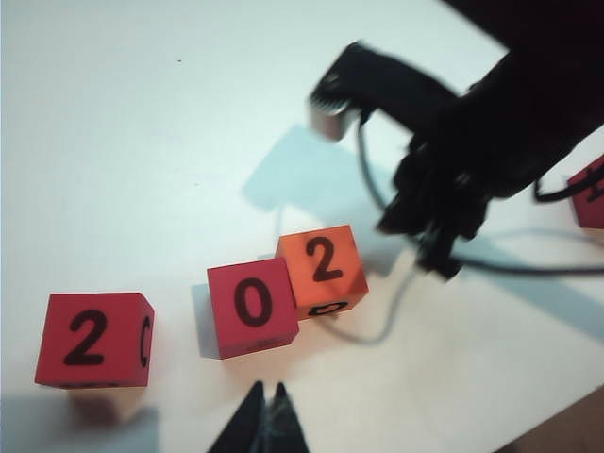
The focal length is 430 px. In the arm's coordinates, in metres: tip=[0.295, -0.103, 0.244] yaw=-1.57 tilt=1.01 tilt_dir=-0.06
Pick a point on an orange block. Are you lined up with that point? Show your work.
Orange block: pixel (322, 257)
Where the gripper would land if lowered straight down: (258, 441)
Gap right in the image ≈ 0.034 m
Gap up in the image ≈ 0.110 m
Image right, in the arm's axes = (cos(yaw), sin(yaw)) = (cos(-1.57), sin(-1.57)) = (0.001, -1.000)
Image up, in the arm's axes = (-sin(yaw), cos(yaw)) = (1.000, 0.001)
Move = gap right × image right + gap up × image up = 0.034 × (0.001, -1.000) + 0.110 × (1.000, 0.001) = (0.110, -0.034) m
Target = tip + move = (0.295, -0.103) + (0.110, -0.034) = (0.405, -0.137) m
Distance to move = √(0.110² + (-0.034)²) = 0.115 m
Lined up (within 0.02 m)? 0.115 ≥ 0.02, so no
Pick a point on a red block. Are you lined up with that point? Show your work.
Red block: pixel (97, 334)
Where the gripper would land if lowered straight down: (258, 441)
Gap right in the image ≈ -0.097 m
Gap up in the image ≈ 0.051 m
Image right, in the arm's axes = (cos(yaw), sin(yaw)) = (cos(-1.57), sin(-1.57)) = (0.001, -1.000)
Image up, in the arm's axes = (-sin(yaw), cos(yaw)) = (1.000, 0.001)
Move = gap right × image right + gap up × image up = -0.097 × (0.001, -1.000) + 0.051 × (1.000, 0.001) = (0.051, 0.097) m
Target = tip + move = (0.295, -0.103) + (0.051, 0.097) = (0.346, -0.006) m
Distance to move = √(0.051² + 0.097²) = 0.110 m
Lined up (within 0.02 m)? 0.110 ≥ 0.02, so no
